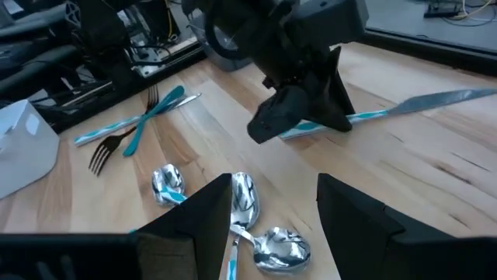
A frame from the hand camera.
Scanning this photo from top to bottom, which do you reach first, the teal handle at (176, 92) or the striped handle at (234, 255)? -> The teal handle.
Would an arrow drawn from the gripper pointing away from the teal handle at (176, 92) aim to the left or right? -> Right.
